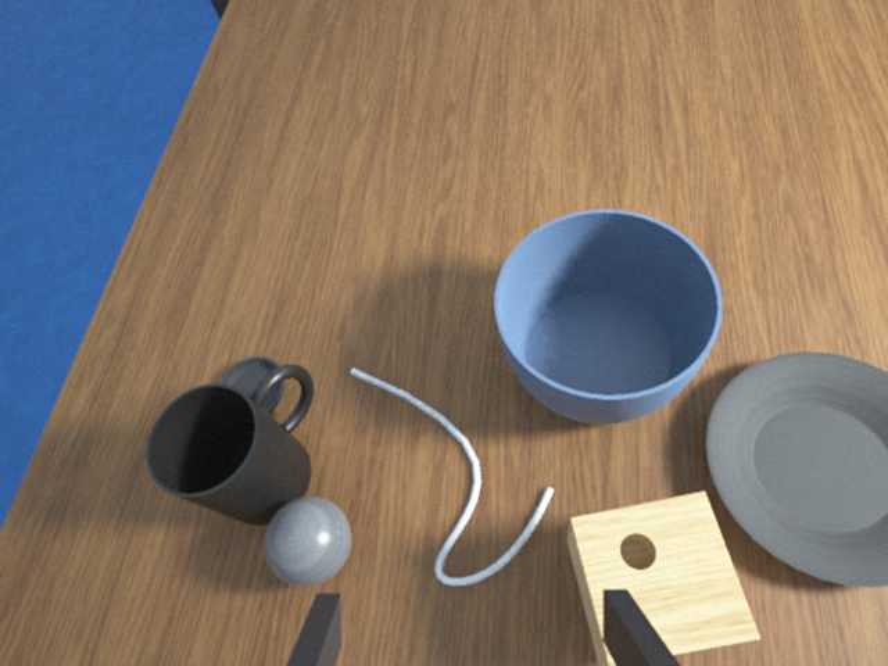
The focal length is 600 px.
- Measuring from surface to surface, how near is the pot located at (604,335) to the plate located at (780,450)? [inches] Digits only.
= 1.0
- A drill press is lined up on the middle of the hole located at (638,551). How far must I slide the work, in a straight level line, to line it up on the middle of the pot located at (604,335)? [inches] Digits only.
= 6.0
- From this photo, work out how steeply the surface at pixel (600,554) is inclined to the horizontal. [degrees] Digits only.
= 0
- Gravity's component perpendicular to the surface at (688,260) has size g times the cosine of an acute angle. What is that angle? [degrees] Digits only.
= 89
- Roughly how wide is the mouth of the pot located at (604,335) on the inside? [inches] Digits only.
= 5.3
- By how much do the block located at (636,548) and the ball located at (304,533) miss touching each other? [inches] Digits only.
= 5.6
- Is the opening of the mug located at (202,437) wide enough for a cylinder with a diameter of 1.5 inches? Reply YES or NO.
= YES.
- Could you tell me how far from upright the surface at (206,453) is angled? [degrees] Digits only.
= 1
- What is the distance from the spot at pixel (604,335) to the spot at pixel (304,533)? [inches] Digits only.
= 10.2
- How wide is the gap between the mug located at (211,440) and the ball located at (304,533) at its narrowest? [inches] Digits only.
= 0.3
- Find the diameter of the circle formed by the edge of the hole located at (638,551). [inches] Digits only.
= 0.7
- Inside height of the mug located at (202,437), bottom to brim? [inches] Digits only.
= 3.6
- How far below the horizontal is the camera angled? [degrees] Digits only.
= 61
